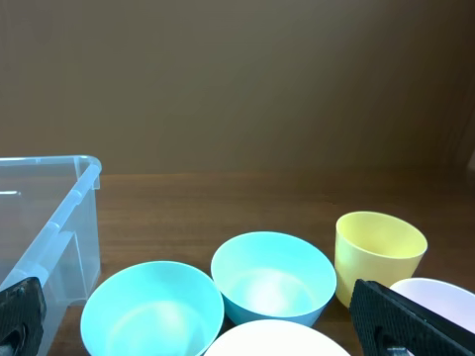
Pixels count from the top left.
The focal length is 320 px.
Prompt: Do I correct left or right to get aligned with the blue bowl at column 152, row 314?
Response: left

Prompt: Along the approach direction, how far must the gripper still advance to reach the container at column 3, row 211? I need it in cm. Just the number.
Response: 23.9

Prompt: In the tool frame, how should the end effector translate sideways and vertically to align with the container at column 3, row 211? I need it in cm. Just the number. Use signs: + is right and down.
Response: [-23.1, 11.4]

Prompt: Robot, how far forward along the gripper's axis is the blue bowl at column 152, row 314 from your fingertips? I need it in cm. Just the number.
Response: 16.0

